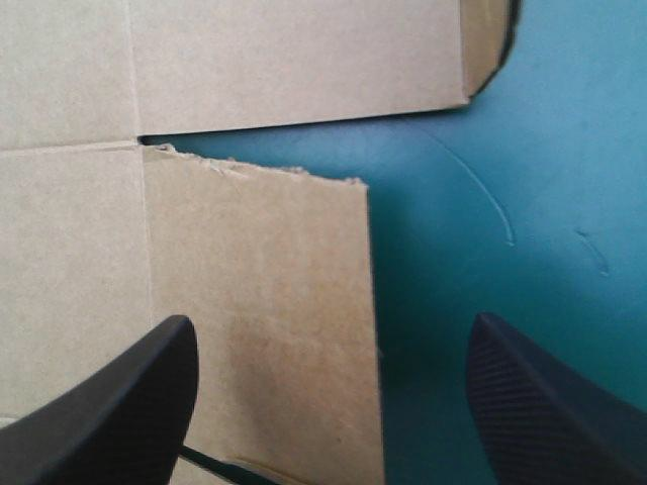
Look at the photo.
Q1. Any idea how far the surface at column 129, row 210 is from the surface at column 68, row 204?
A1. 2.5 centimetres

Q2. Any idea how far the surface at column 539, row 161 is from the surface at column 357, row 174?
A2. 4.9 centimetres

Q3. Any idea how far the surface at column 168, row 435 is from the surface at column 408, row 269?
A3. 7.6 centimetres

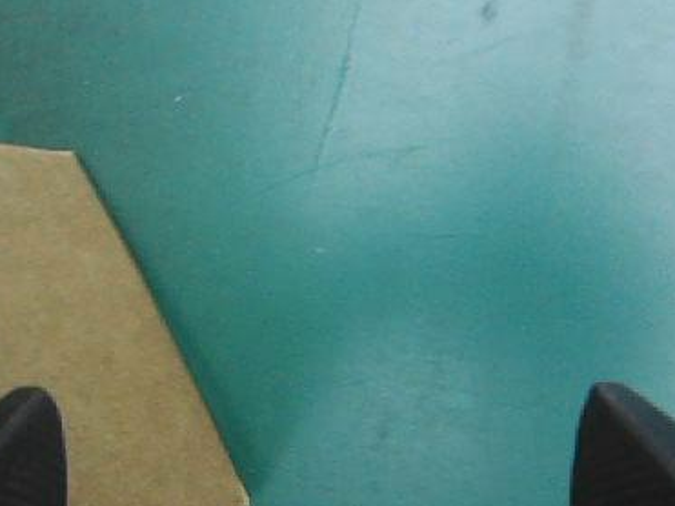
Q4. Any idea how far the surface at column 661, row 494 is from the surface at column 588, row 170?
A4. 12.7 centimetres

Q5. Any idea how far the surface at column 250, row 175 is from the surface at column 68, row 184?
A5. 4.7 centimetres

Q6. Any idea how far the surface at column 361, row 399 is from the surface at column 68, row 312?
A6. 7.8 centimetres

